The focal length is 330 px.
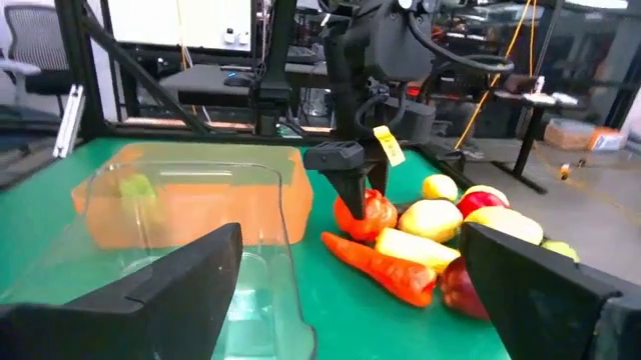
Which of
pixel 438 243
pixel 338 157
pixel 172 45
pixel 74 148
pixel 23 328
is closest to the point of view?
pixel 23 328

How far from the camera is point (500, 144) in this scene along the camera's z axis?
13.161 ft

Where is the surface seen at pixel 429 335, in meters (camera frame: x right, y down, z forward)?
(0.092, 0.140, 0.293)

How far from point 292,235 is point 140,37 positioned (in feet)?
10.708

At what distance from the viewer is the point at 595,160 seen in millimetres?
4274

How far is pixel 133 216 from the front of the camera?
0.339 metres

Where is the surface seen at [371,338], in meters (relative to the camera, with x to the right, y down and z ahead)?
(0.038, 0.138, 0.285)

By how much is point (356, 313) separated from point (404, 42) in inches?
9.87

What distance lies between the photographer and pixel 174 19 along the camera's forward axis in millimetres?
2879

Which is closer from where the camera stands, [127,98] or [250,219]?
[250,219]

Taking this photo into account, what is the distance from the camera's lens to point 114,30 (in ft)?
9.220

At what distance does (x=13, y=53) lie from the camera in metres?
2.512

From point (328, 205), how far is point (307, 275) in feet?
0.553

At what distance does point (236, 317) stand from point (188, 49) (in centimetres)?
330.6

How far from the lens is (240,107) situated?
105.9 cm

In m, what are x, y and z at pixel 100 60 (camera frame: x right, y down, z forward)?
(-2.062, -1.100, 2.927)

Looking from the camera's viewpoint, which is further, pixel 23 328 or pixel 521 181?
pixel 521 181

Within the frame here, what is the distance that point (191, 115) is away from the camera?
2.328 ft

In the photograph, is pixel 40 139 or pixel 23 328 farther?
pixel 40 139

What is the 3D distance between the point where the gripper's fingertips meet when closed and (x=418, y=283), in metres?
0.230

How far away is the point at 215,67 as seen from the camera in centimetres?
145.5

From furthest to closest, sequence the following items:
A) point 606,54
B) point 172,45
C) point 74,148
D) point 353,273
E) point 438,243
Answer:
point 606,54, point 172,45, point 74,148, point 438,243, point 353,273

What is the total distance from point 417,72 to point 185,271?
27.1 centimetres

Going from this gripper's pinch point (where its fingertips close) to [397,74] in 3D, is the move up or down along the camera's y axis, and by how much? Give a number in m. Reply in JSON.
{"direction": "up", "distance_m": 0.111}

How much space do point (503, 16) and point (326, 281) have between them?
12.751 feet

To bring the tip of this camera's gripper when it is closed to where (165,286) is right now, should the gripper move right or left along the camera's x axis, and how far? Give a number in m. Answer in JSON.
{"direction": "left", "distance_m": 0.043}

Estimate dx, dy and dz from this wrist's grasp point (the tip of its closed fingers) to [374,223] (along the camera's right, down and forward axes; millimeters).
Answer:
(44, 31, 274)
